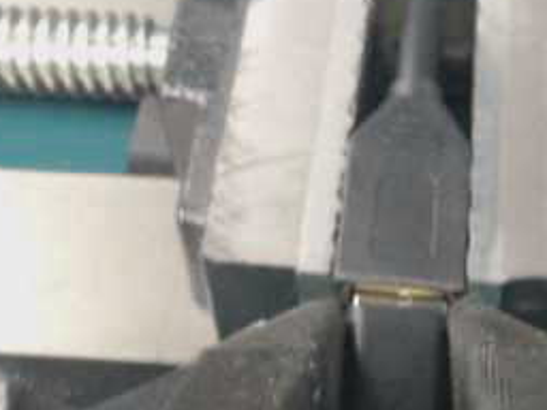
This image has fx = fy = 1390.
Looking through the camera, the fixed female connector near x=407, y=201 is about 0.196 m away.
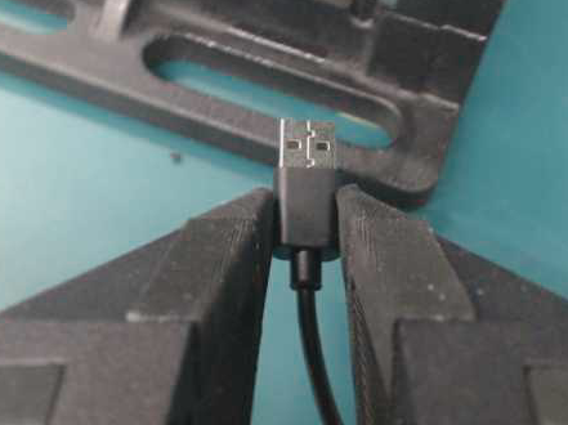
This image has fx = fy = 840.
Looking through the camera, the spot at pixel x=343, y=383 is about 0.196 m away.
